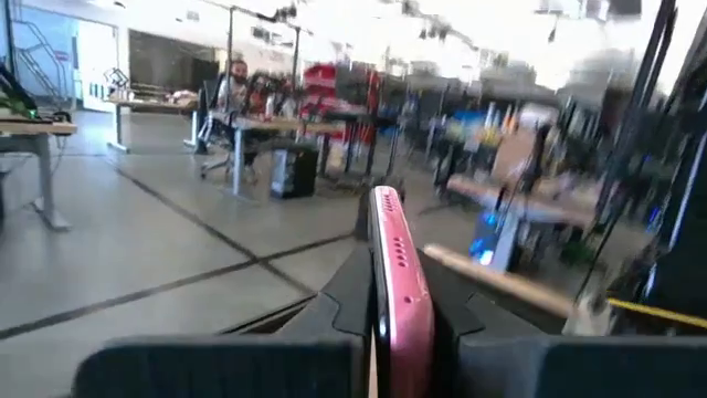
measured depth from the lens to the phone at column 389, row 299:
7.1 cm.
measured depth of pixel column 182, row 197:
333.2 cm.
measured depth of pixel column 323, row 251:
267.0 cm.
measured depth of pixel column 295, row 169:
372.1 cm.
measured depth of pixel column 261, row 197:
369.5 cm.
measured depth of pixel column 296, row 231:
295.2 cm.
